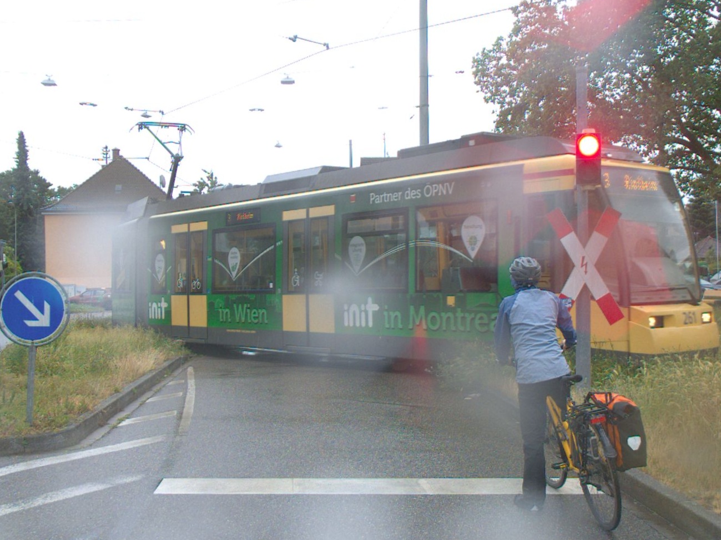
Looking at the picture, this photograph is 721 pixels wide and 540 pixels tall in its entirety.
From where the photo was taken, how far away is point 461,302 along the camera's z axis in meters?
13.0

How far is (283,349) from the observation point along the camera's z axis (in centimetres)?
1624

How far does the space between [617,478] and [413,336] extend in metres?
8.33

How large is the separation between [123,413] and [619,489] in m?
6.15

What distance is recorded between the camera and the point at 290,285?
53.4 feet

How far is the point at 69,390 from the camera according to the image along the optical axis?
1049 cm

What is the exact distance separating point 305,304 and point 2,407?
6.89m

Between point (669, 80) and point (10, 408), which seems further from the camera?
point (669, 80)

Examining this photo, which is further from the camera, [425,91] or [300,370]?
[425,91]

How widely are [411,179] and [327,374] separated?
10.4 ft

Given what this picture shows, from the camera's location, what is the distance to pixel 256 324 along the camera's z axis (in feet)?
56.4

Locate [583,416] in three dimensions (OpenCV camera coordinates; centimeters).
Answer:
(142, 89, 576)

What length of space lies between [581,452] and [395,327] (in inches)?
325

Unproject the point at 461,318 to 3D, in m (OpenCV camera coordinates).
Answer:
(1.46, 0.67, 13.01)

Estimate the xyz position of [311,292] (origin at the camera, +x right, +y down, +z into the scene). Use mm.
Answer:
(-867, 381, 15791)

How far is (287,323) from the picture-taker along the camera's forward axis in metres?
16.4

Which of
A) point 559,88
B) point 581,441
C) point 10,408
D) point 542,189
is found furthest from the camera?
point 559,88

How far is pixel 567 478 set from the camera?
18.9 feet

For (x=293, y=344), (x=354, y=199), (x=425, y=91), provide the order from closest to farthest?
(x=354, y=199)
(x=293, y=344)
(x=425, y=91)

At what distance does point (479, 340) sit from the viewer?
489 inches

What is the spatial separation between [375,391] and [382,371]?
2.66m

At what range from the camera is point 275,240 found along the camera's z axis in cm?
1665

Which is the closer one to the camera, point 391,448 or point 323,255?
point 391,448
